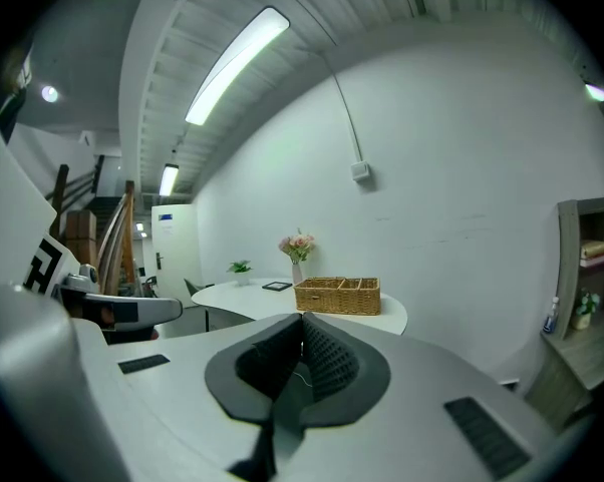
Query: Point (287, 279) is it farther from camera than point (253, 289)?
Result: Yep
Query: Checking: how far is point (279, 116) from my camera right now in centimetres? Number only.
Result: 115
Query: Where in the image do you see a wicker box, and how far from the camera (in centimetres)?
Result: (338, 295), 49 centimetres
